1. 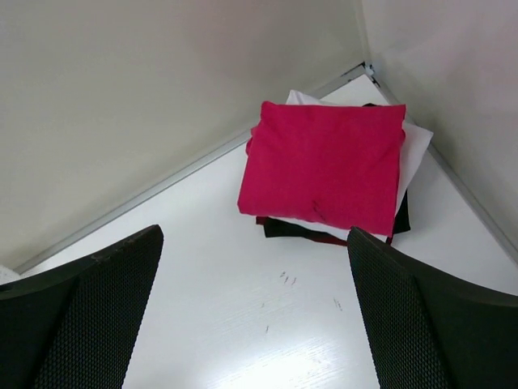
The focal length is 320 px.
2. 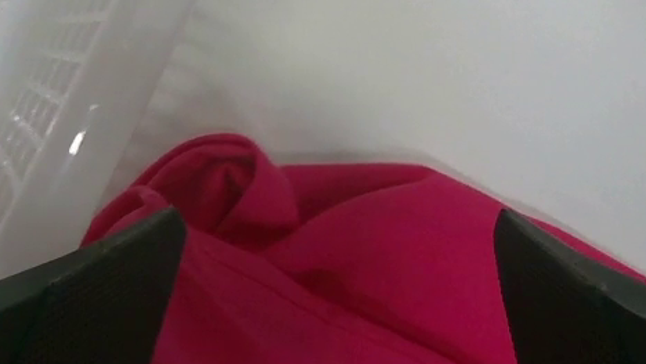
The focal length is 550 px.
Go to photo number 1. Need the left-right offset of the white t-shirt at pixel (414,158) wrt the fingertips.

right by 202 millimetres

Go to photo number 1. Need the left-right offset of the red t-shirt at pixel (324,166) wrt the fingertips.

right by 81 millimetres

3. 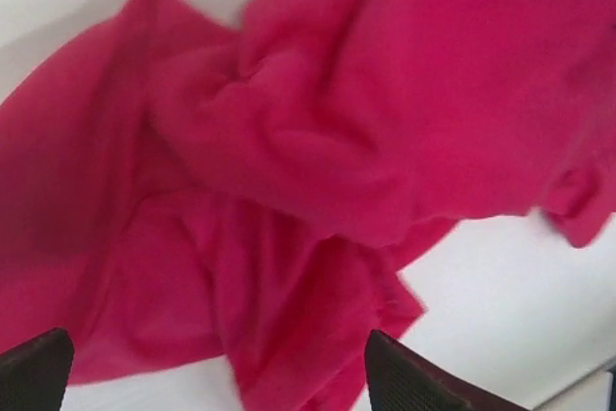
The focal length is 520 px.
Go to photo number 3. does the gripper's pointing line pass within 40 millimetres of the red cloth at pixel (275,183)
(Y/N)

Y

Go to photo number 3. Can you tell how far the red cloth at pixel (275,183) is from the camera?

191 millimetres

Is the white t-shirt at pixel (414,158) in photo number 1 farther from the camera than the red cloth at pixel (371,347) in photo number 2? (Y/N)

Y

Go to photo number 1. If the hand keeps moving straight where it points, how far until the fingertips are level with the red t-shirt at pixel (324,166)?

218 millimetres

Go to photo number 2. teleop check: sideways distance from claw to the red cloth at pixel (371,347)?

right by 13 millimetres

